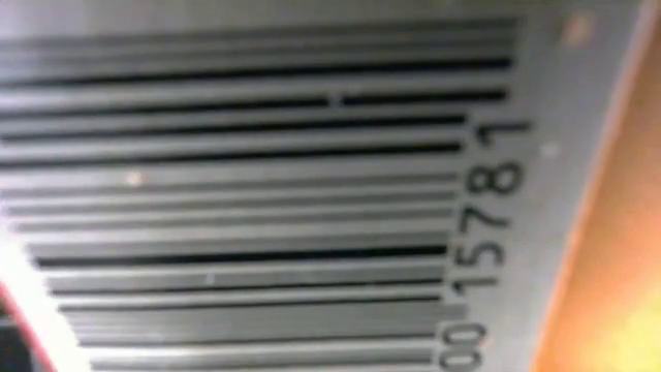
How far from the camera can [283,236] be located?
26 mm
